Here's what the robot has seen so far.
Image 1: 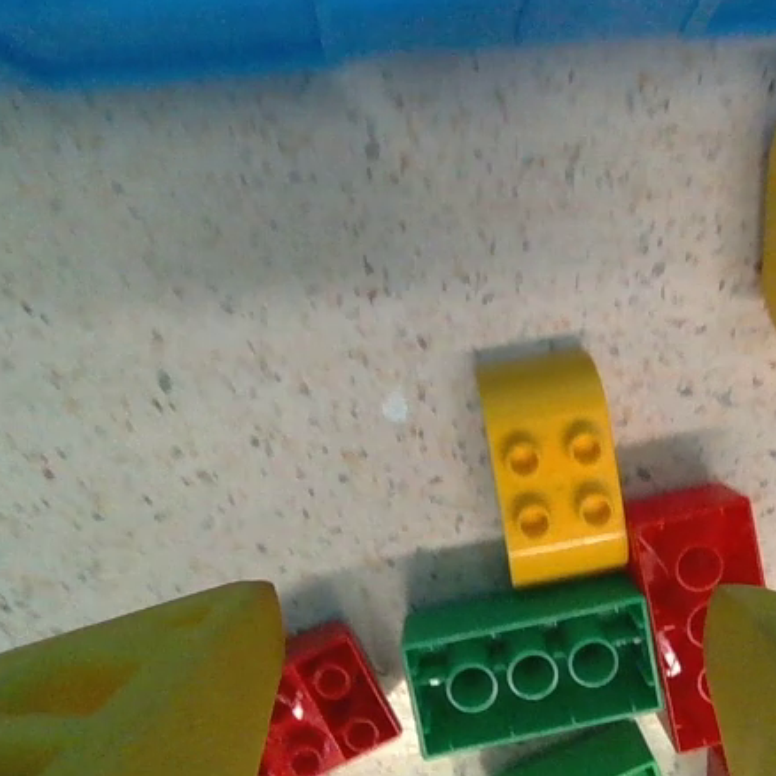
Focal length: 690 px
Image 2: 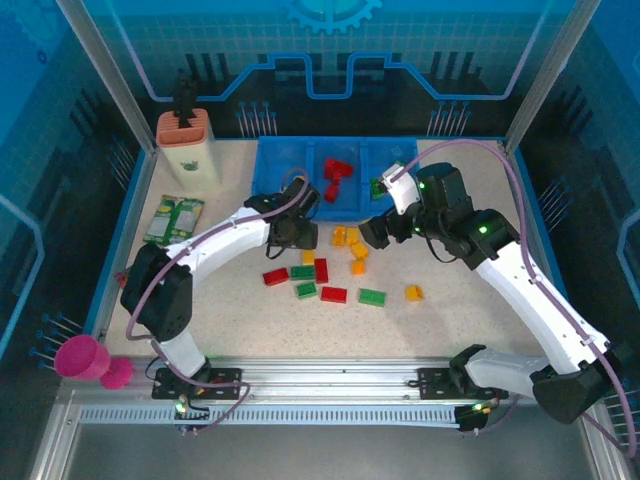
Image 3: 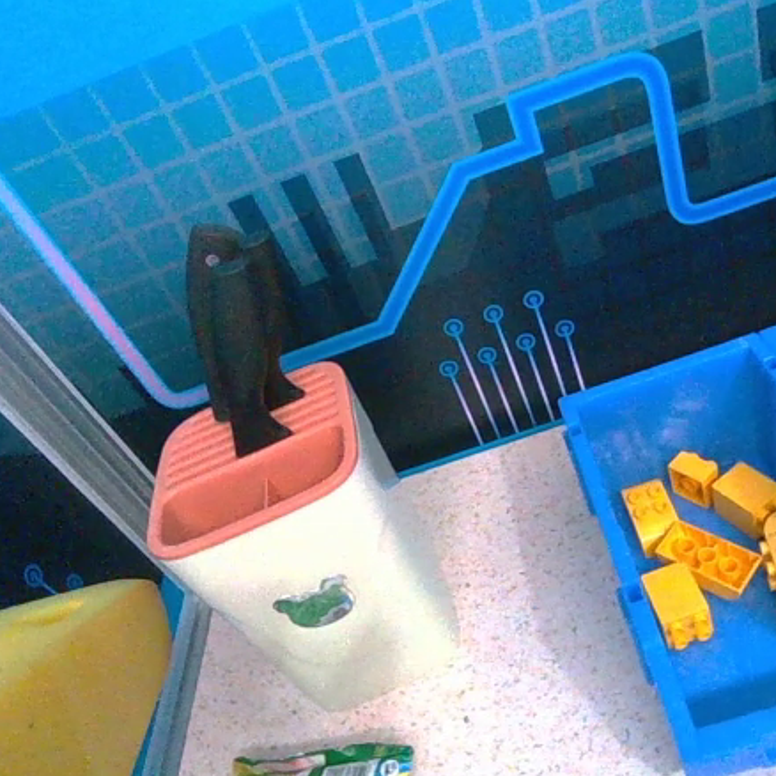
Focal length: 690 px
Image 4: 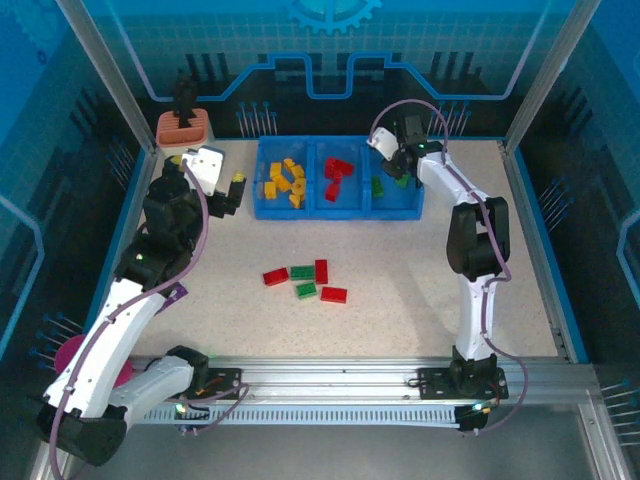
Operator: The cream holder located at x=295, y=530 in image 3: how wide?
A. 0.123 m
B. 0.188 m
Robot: A.
